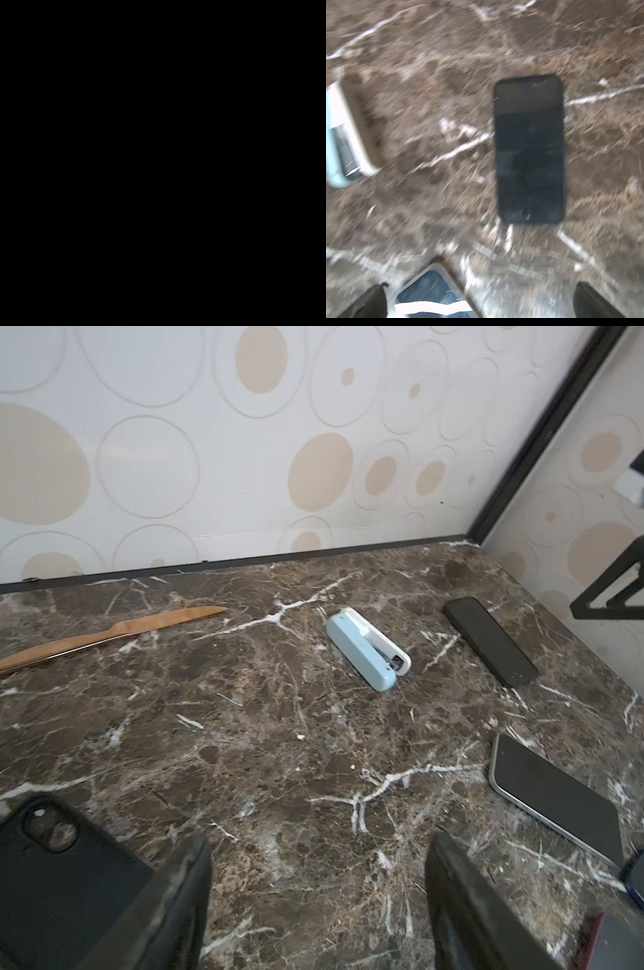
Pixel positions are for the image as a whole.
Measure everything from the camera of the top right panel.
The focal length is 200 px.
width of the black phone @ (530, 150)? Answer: approx. 7.2 centimetres
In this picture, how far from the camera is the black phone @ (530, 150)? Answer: approx. 21.6 centimetres
